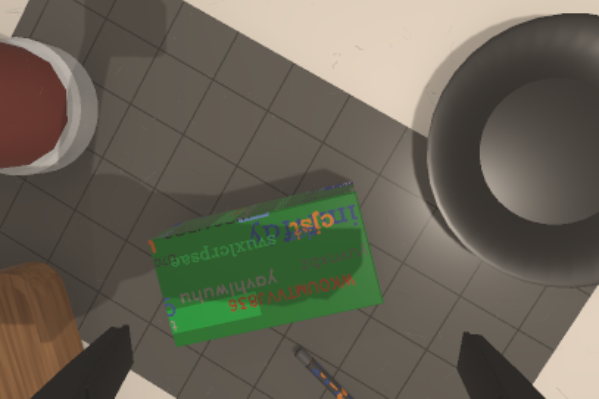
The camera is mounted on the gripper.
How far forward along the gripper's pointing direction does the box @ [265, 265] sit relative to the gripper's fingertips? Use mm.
about 78mm

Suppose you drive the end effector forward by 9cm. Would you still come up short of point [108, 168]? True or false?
true

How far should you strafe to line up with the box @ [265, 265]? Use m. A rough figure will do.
left by 0.02m

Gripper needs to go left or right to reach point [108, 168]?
left

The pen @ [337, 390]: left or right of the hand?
right

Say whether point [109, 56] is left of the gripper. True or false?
true

